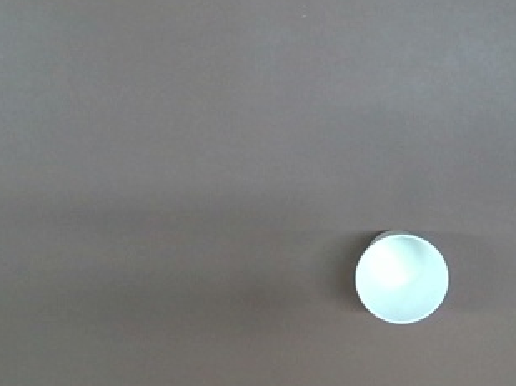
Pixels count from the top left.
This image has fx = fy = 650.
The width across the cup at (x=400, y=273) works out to 3.2 inches.
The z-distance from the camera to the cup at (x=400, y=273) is 23.3 inches.
